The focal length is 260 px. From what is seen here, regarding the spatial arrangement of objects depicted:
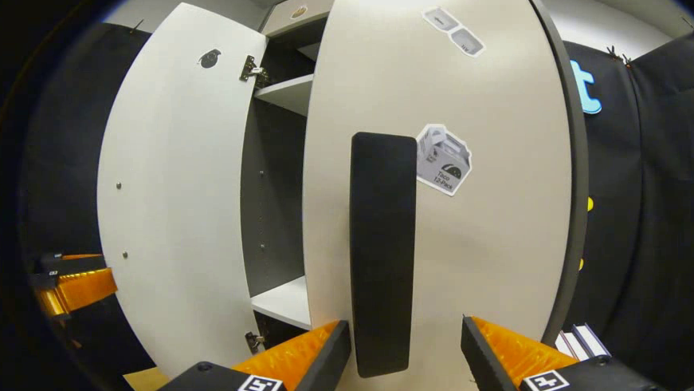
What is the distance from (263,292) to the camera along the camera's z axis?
0.467 m

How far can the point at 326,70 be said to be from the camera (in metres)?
0.158

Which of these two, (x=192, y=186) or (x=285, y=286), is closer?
(x=192, y=186)

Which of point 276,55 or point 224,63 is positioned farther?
point 276,55

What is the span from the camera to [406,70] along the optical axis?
162 millimetres

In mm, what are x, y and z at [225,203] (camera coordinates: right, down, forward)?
(-206, 13, 394)

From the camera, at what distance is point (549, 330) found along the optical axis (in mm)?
169

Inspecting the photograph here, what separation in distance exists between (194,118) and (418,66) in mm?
335

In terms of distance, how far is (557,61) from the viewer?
0.546 feet

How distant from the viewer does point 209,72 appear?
1.080ft

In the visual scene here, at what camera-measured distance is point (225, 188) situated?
15.46 inches

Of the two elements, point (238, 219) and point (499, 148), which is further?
point (238, 219)

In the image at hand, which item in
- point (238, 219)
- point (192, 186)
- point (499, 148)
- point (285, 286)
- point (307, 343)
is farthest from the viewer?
point (285, 286)

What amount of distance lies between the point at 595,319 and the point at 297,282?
3.708 feet

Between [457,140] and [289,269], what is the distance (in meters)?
0.492

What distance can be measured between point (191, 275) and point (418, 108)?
391mm

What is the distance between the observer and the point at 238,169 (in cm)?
41.7

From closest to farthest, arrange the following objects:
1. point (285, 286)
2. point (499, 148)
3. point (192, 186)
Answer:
1. point (499, 148)
2. point (192, 186)
3. point (285, 286)

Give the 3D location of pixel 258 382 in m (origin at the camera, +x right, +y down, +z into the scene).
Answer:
(-0.039, 0.077, 0.067)

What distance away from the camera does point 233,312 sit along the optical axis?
1.248 feet

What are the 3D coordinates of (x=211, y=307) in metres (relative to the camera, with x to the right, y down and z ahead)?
(-0.239, 0.200, 0.343)

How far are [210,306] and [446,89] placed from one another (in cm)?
45.9

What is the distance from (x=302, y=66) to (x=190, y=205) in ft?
1.433
